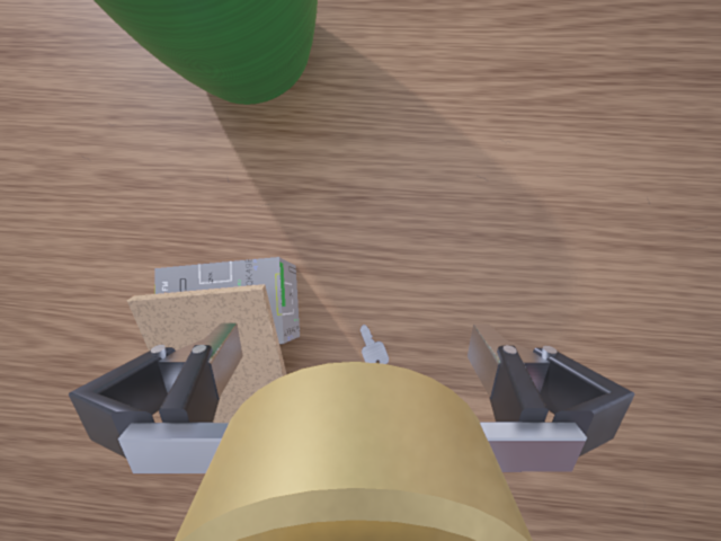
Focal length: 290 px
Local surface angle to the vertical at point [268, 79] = 16 deg
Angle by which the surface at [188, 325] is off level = 28 deg
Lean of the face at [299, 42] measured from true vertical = 13 deg
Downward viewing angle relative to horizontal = 83 deg
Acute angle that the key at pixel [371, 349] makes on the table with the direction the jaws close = 68 deg
